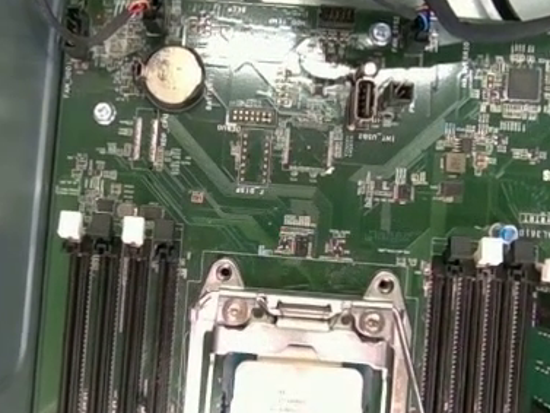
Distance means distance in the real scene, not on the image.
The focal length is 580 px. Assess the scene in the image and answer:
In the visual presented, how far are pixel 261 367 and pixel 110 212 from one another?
0.072 m

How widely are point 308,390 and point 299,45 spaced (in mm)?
120

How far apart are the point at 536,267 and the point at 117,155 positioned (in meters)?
0.149

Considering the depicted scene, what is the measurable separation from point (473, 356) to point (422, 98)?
92 millimetres

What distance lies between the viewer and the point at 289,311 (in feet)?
0.642

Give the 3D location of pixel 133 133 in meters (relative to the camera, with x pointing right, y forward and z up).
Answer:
(-0.050, 0.204, 0.026)

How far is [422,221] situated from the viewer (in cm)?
20.6

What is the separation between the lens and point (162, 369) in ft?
0.645

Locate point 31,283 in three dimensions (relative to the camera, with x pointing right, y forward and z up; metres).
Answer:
(-0.083, 0.192, -0.026)

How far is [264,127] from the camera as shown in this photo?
206 millimetres

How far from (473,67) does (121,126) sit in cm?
12.7

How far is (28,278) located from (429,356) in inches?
5.49

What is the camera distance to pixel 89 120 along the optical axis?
20.3cm

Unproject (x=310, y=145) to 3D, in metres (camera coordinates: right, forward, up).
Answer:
(0.012, 0.206, 0.022)

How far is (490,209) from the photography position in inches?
8.14

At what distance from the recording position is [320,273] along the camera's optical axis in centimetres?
20.3

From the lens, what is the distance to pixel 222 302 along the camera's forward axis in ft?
0.642

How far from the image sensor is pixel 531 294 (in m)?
0.198
